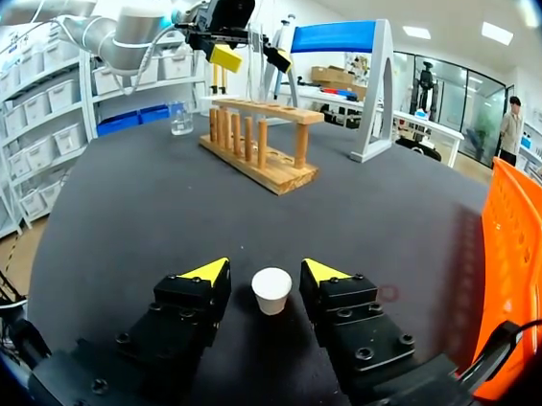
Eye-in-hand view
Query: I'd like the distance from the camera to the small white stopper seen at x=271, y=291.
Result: around 96 millimeters
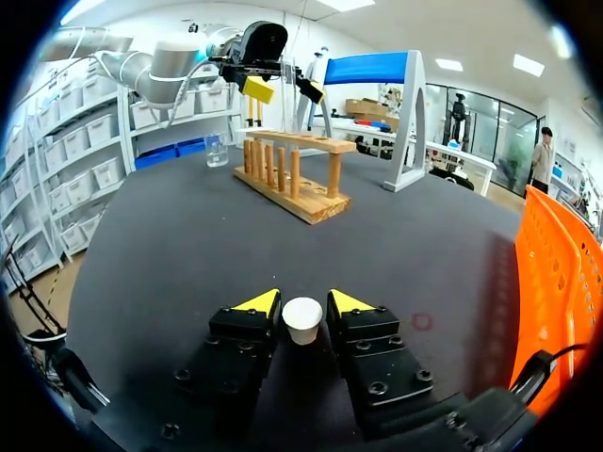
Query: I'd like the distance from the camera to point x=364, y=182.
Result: around 345 millimeters
